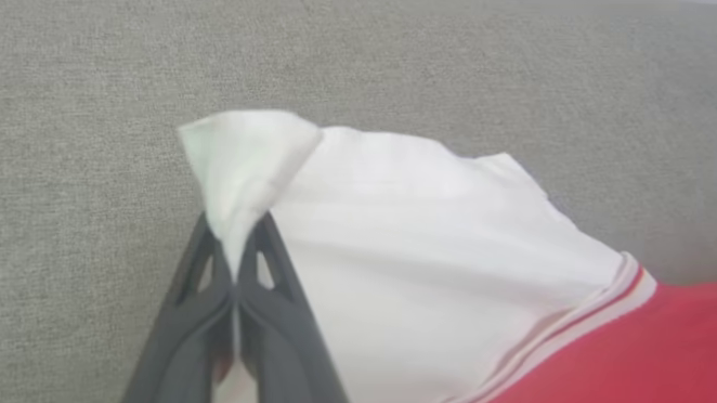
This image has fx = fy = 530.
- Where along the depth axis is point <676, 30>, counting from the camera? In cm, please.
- 44.6 cm.
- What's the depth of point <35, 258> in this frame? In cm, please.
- 19.0 cm.
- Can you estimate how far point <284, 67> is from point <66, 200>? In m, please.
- 0.133 m.
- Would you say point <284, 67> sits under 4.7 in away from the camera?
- No.
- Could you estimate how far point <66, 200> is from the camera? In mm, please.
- 205 mm.
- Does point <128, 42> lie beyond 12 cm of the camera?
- Yes.
